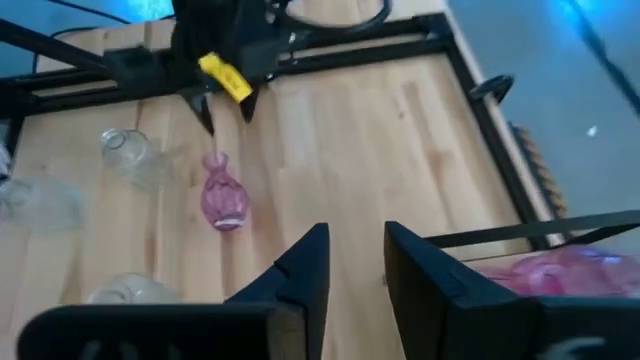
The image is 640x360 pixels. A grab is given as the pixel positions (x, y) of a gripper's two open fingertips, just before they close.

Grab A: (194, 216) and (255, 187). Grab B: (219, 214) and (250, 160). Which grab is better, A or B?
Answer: A

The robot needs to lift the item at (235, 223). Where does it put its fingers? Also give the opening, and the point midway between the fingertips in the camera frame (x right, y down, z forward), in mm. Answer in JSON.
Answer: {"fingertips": [[198, 198], [258, 193]], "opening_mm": 83, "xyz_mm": [-132, 21, 440]}

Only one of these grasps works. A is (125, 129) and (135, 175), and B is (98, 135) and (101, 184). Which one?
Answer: A

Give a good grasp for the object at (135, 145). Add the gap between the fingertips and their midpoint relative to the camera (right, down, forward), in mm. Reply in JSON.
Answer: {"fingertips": [[122, 181], [131, 125]], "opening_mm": 85, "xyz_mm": [-260, -37, 422]}

